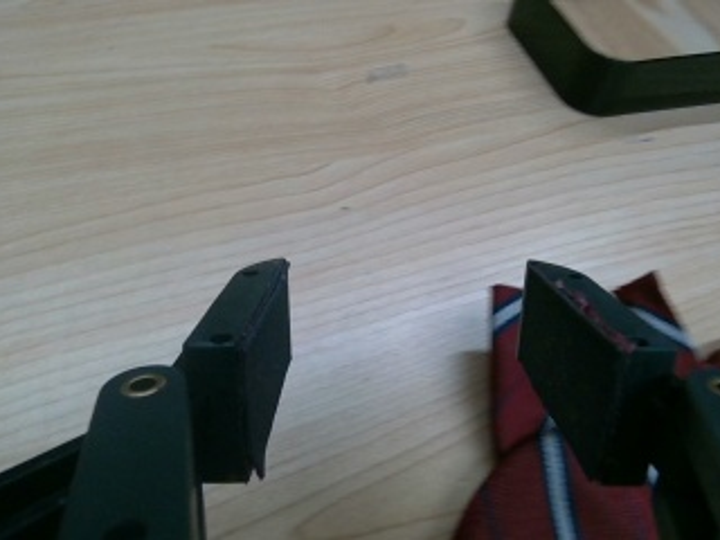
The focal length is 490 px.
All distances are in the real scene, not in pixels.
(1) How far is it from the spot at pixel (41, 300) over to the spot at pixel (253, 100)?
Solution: It comes to 12.3 cm.
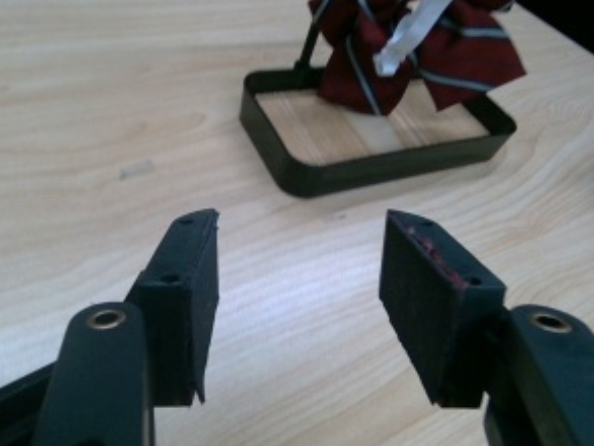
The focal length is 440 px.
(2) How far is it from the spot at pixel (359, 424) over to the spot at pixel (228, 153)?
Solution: It comes to 18.0 cm.
